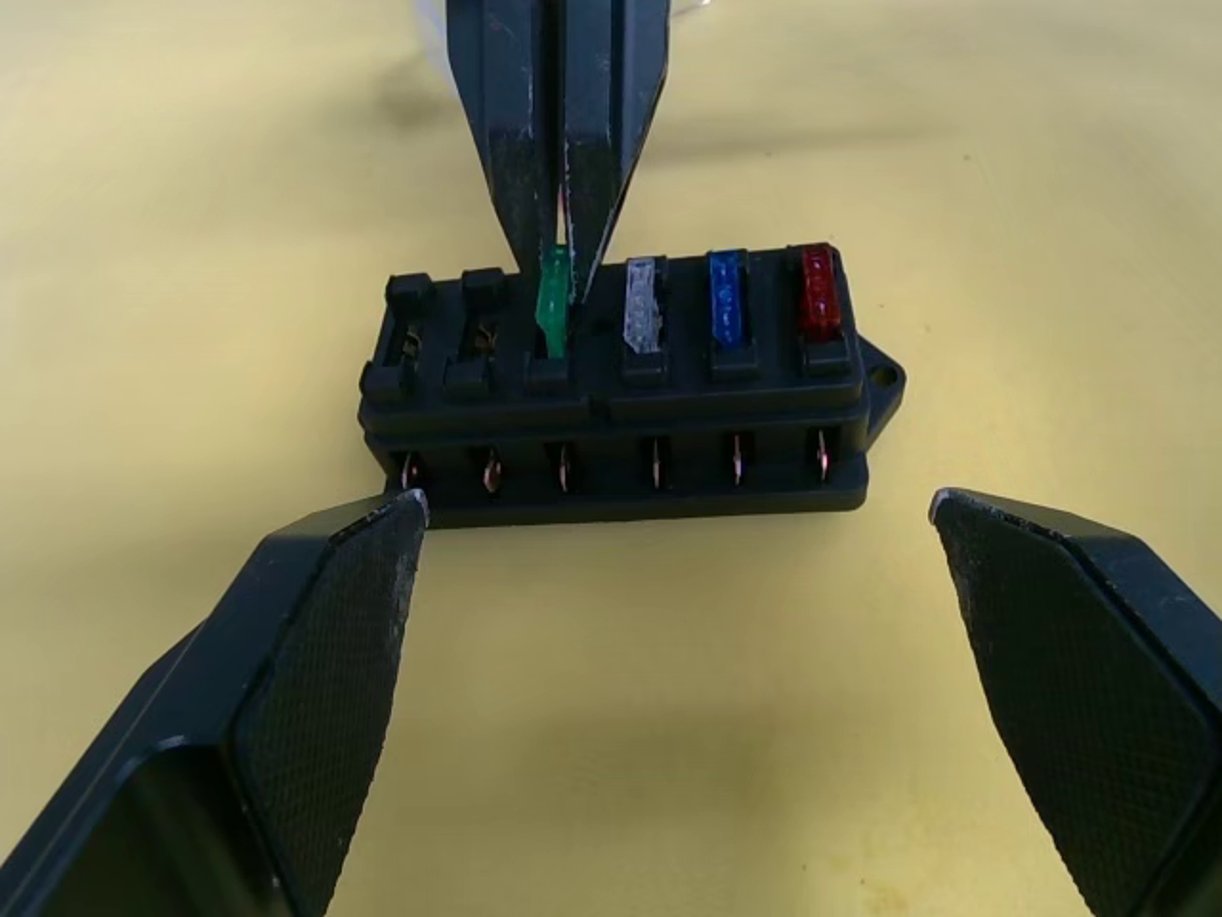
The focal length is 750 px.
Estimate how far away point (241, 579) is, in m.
0.069
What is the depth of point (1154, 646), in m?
0.062
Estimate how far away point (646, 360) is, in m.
0.130
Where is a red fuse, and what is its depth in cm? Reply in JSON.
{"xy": [821, 304], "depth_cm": 13.1}
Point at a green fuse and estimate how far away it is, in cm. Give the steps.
Position in the image: (554, 287)
Opposite edges: (549, 356), (554, 247)
Size in the image = √((554 - 549)² + (356 - 247)²) = 109 px
True size ≈ 1.9 cm
Distance from the camera = focal length · true size / size in the image = 750 · 1.9 / 109 = 13.1 cm
